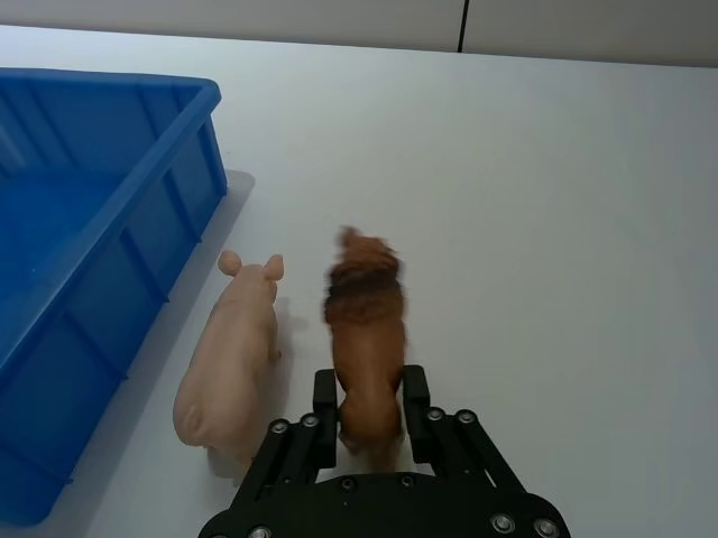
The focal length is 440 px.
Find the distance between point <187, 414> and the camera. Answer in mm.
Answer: Approximately 150 mm.
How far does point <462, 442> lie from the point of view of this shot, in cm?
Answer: Its depth is about 14.0 cm.
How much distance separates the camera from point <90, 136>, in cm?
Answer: That's 29.7 cm.
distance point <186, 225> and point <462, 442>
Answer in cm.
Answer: Best guess: 19.2 cm.
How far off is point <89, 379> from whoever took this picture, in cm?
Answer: It's roughly 18.4 cm from the lens.
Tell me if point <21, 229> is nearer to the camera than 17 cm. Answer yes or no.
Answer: no
